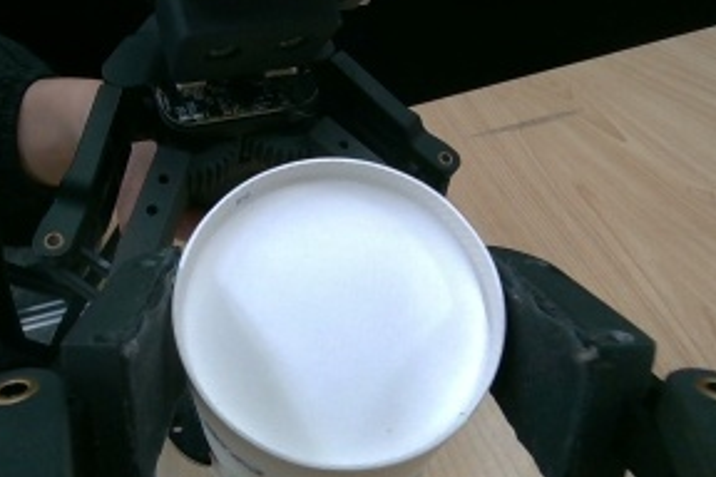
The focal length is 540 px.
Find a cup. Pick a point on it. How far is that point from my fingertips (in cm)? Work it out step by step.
Where the fingertips would meet: pixel (329, 289), depth ≈ 11.2 cm
Cup: pixel (336, 301), depth ≈ 8.7 cm
Forward = object depth − fingertip depth = 8.7 − 11.2 = -2.5 cm
Right of the fingertips ≈ -0.1 cm
Down from the fingertips ≈ 0.1 cm
Distance = √(forward² + right² + down²) = √((-2.5)² + (-0.1)² + 0.1²) = 2.5 cm
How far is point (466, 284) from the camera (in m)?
0.09
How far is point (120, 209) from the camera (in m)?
0.17
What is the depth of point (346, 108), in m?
0.17
